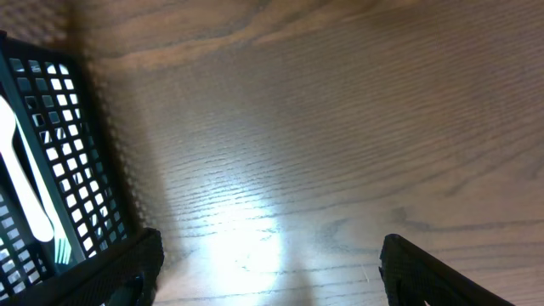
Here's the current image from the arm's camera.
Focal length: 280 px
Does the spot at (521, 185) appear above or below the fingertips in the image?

The spot at (521, 185) appears above the fingertips in the image.

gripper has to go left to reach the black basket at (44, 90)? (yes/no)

yes

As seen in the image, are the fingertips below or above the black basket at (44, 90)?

In the image, the fingertips are below the black basket at (44, 90).

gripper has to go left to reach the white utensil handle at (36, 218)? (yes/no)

yes

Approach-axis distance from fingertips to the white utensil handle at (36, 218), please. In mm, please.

Looks like 144 mm.

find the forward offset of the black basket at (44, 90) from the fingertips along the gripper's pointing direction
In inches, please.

4.8 in ahead.

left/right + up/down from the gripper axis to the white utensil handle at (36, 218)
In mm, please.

It's 230 mm to the left and 100 mm down in the gripper's frame.

